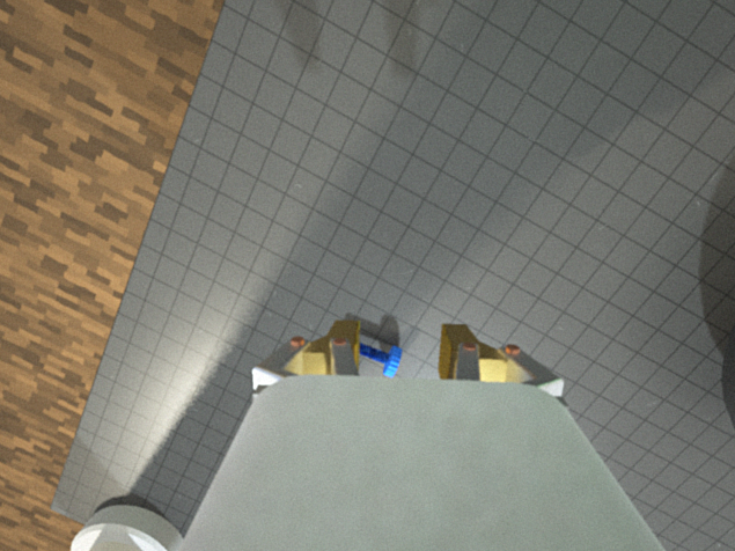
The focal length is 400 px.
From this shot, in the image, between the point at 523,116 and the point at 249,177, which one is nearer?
the point at 523,116

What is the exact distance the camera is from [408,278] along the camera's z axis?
248mm

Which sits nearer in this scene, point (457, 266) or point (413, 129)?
point (413, 129)

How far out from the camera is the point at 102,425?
0.304 m

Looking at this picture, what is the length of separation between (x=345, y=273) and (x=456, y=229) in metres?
0.073

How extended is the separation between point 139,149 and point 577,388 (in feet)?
3.025

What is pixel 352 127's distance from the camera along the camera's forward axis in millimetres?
223

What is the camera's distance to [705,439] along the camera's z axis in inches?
10.48

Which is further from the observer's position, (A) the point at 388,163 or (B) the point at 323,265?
(B) the point at 323,265

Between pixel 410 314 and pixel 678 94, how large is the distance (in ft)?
0.607

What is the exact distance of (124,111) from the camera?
0.825m

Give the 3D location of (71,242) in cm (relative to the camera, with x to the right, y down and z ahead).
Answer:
(-69.2, -7.7, 92.7)

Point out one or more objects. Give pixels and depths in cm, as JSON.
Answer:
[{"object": "bolt", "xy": [383, 357], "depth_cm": 25.3}]

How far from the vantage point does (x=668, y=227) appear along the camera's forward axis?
22.6cm

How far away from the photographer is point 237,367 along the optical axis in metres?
0.278

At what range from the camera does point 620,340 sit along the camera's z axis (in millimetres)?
249

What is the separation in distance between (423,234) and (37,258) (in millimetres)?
1085

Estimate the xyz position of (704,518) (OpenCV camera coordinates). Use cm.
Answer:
(24.3, 17.5, 28.6)
